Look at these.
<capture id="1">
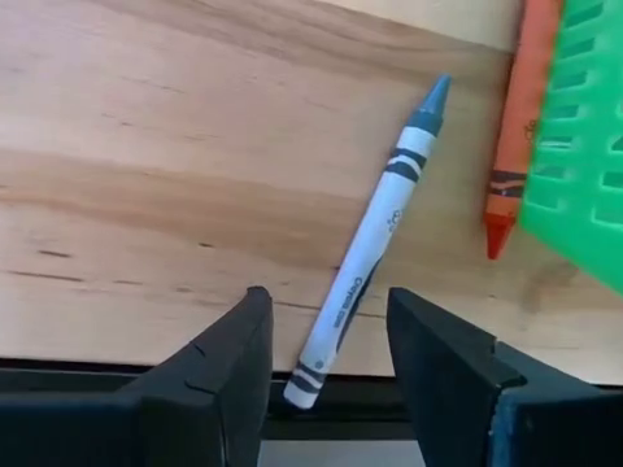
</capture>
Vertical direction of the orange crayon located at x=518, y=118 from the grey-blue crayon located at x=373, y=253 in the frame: up
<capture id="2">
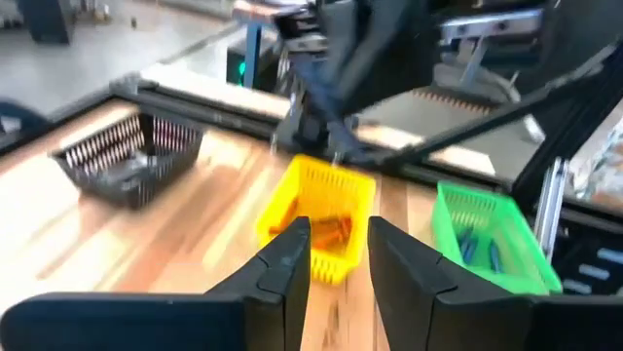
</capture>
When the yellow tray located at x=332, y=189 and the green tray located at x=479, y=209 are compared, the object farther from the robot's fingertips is the green tray.
